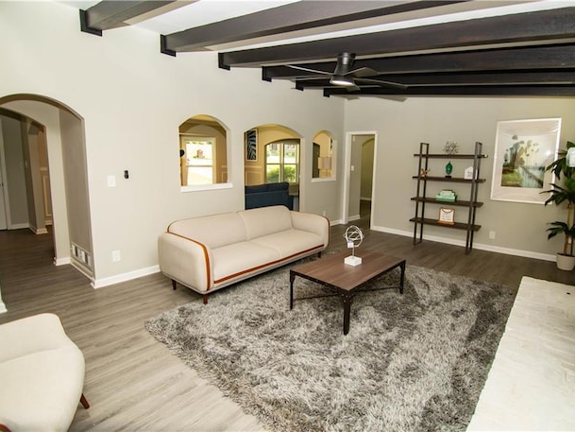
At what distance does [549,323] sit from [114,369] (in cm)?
314

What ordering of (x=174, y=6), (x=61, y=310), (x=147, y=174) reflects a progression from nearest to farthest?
(x=174, y=6)
(x=61, y=310)
(x=147, y=174)

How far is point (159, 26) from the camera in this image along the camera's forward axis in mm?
3840

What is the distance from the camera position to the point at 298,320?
3285mm

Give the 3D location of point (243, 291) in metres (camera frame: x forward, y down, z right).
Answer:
(3.92, 0.86, -0.51)

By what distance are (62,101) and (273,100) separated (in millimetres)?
3169

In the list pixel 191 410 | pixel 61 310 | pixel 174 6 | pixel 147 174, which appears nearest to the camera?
pixel 191 410

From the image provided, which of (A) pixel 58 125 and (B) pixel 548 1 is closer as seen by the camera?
(B) pixel 548 1

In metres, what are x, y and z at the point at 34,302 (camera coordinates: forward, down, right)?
(3.62, 0.91, -2.68)

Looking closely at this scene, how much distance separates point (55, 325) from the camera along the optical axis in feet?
7.09

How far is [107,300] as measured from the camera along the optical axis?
146 inches

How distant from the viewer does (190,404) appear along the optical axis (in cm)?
225

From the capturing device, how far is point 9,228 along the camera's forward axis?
22.4 ft

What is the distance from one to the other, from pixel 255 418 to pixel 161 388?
73 centimetres

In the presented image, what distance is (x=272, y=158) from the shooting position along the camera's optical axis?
10877 mm

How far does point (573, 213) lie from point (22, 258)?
8103 millimetres

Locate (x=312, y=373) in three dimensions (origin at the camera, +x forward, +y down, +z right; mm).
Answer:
(2526, 1154, 179)

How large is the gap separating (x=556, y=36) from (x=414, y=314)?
2600mm

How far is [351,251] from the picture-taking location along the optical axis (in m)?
4.17

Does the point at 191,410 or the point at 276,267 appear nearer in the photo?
the point at 191,410

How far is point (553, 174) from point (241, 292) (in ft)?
16.2

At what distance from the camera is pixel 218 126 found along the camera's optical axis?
10033 mm

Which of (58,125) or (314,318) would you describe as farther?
(58,125)
